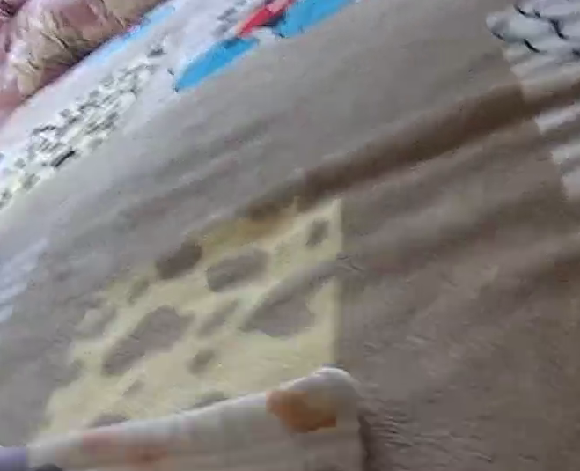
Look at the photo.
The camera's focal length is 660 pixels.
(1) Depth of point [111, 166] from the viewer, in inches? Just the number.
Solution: 18.1
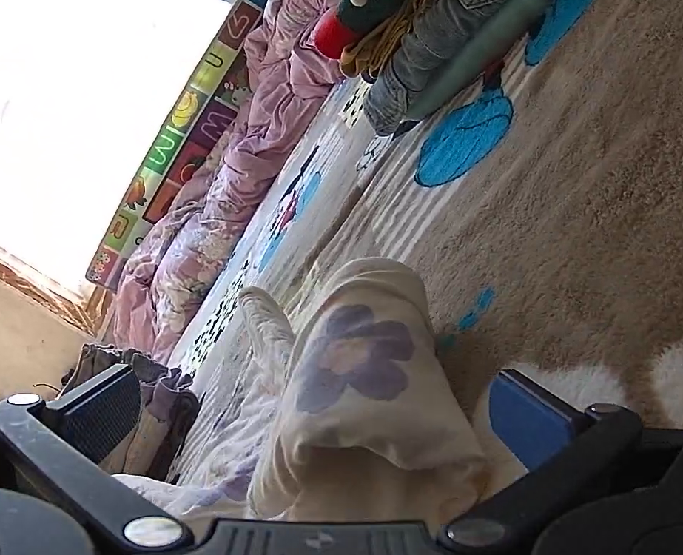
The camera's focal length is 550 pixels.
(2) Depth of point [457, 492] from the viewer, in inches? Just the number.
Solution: 6.8
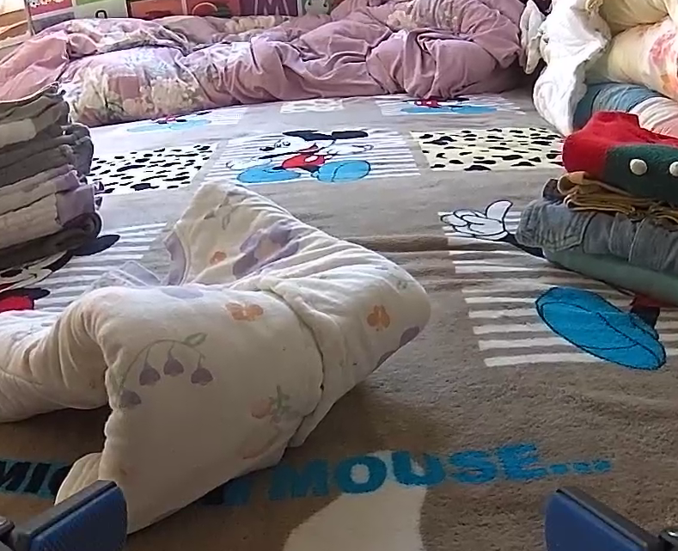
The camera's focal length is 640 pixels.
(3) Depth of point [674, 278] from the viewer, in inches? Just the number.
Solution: 18.7
